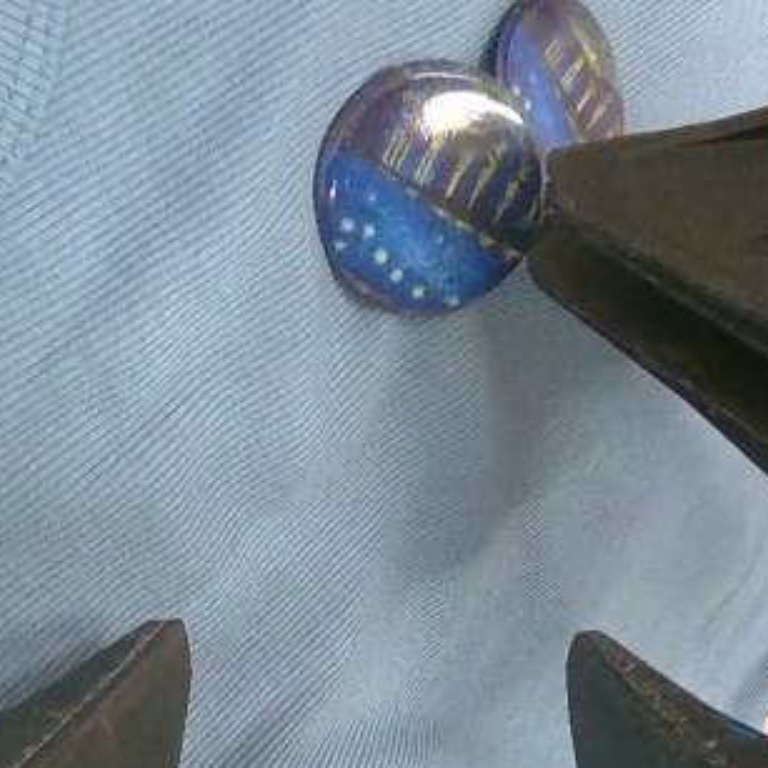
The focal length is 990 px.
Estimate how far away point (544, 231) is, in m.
0.185
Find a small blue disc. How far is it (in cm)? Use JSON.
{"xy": [429, 176], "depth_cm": 17.1}
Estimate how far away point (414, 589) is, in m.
0.215
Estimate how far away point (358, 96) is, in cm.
17.1
